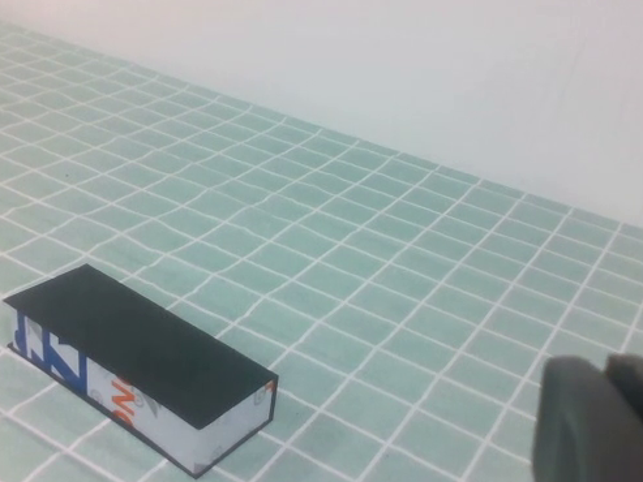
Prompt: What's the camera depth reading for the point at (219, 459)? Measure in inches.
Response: 17.0 inches

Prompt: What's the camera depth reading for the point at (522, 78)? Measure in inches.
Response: 29.2 inches

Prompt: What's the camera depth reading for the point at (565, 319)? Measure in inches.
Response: 23.7 inches

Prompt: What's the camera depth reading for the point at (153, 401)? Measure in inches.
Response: 16.4 inches

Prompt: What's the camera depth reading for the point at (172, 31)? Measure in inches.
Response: 36.5 inches

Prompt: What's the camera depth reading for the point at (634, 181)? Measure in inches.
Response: 28.9 inches

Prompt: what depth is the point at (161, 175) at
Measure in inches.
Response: 29.3 inches

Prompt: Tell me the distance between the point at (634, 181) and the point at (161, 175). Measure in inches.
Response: 17.2 inches

